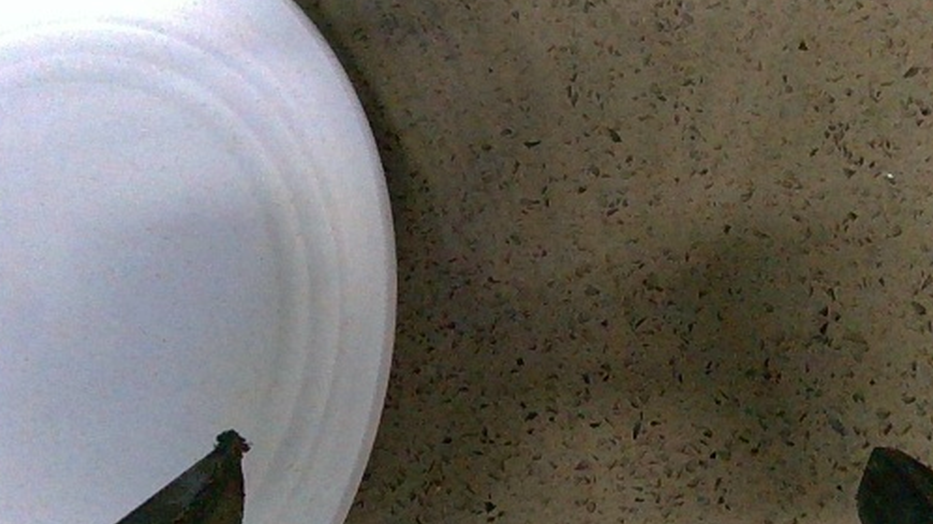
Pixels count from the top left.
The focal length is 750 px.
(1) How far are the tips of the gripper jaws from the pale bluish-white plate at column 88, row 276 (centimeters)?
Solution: 14.4 cm.
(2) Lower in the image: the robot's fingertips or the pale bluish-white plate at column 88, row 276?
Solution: The robot's fingertips.
